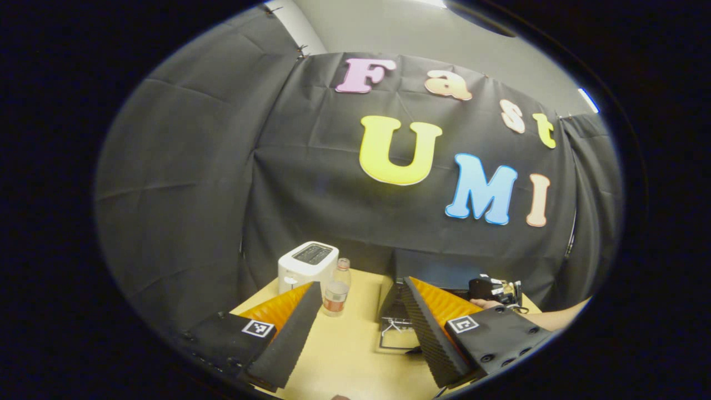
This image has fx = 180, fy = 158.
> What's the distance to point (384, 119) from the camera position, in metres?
About 0.730 m from the camera.
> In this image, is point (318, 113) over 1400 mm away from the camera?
nope
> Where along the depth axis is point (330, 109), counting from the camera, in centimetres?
Maybe 76.7 cm.
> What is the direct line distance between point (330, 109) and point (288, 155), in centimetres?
Close to 34.1 cm.
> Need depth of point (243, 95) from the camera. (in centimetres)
Point (243, 95) sits about 56.5 cm away.
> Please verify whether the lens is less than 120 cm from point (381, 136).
yep
